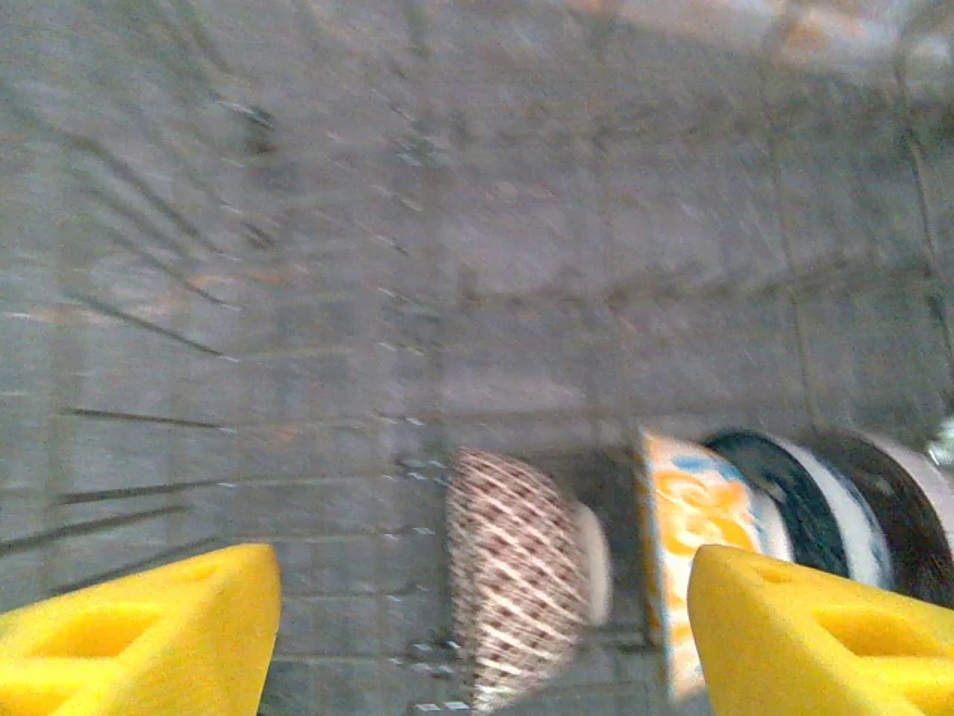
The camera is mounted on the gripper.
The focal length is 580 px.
<question>If only the right half of the picture were kept, would the part of the orange-and-white bowl @ (693, 522) be cropped out? Answer in JSON.</question>
<answer>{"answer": "no"}</answer>
<question>Which side of the image is free of the dark blue bowl @ (790, 507), right or left? Answer in JSON.</question>
<answer>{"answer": "left"}</answer>
<question>If a spotlight crossed the photo starting at the right edge, would it light the orange-and-white bowl @ (693, 522) before or after lighting the centre? Answer in JSON.</question>
<answer>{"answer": "before"}</answer>
